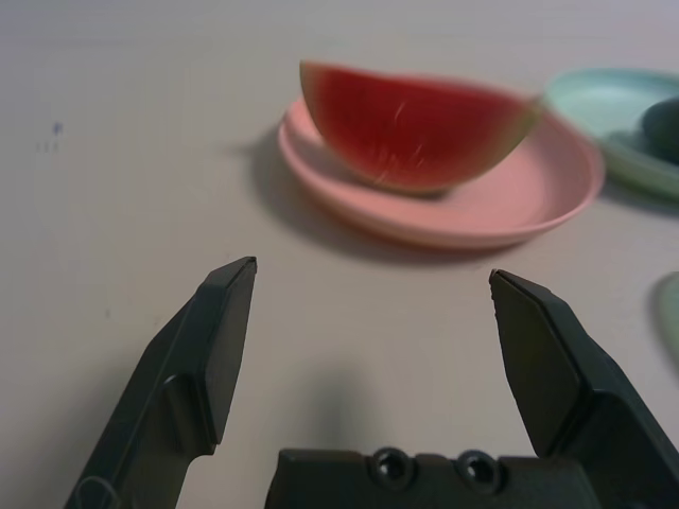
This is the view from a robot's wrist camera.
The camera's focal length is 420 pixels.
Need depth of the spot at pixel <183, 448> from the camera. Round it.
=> From the viewpoint of this photo, the spot at pixel <183, 448> is 8 centimeters away.
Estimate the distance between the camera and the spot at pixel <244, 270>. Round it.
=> The depth of the spot at pixel <244, 270> is 11 centimeters.
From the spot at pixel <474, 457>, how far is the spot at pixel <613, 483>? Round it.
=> From the spot at pixel <474, 457> to the spot at pixel <613, 483> it is 3 centimeters.
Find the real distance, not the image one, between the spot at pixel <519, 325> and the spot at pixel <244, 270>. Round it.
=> The straight-line distance between the spot at pixel <519, 325> and the spot at pixel <244, 270> is 7 centimeters.
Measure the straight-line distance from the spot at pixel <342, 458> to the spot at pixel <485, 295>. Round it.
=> A straight line from the spot at pixel <342, 458> to the spot at pixel <485, 295> would be 16 centimeters long.
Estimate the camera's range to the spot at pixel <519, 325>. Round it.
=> The camera is separated from the spot at pixel <519, 325> by 11 centimeters.
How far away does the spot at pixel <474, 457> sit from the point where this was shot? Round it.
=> From where the picture was taken, the spot at pixel <474, 457> is about 6 centimeters away.
